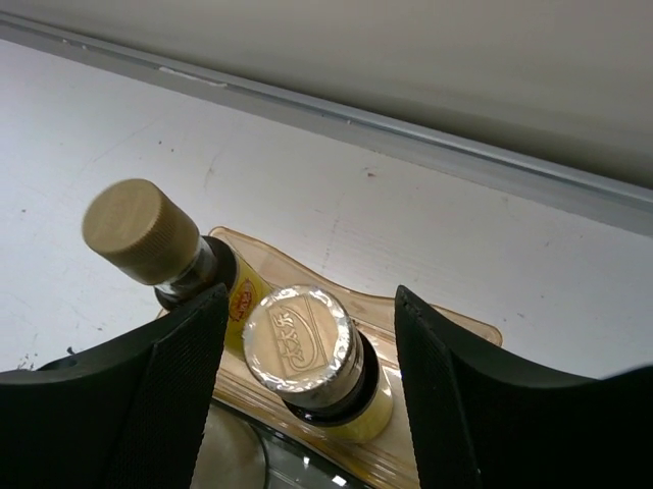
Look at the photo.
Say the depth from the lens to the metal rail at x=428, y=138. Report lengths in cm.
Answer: About 33 cm.
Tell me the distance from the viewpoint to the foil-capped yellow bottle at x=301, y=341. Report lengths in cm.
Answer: About 10 cm.
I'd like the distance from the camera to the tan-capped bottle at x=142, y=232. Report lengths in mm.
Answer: About 120 mm.
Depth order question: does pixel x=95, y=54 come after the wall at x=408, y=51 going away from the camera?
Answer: Yes.
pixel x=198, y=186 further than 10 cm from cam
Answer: Yes.
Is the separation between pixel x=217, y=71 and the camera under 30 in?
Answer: Yes.
